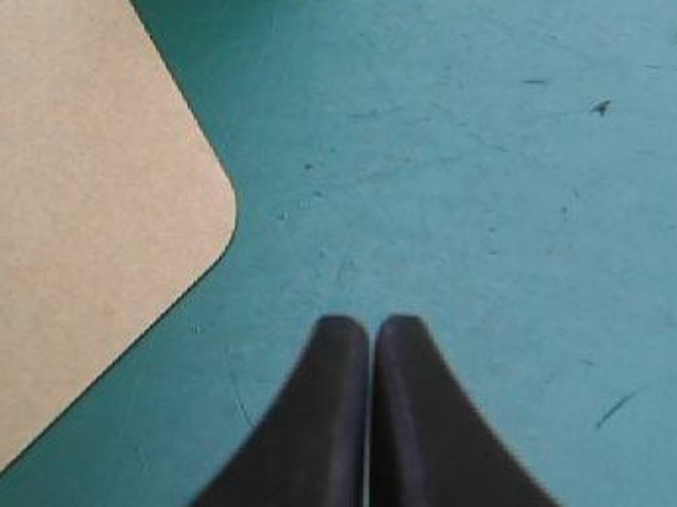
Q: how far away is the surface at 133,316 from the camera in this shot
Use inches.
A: 9.5 in
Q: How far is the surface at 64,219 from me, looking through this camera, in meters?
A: 0.250 m
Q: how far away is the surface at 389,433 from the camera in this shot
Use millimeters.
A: 95 mm
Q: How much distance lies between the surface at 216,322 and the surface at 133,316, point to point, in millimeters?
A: 20 mm
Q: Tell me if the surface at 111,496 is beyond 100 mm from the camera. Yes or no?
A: Yes
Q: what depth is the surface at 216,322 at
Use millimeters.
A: 241 mm
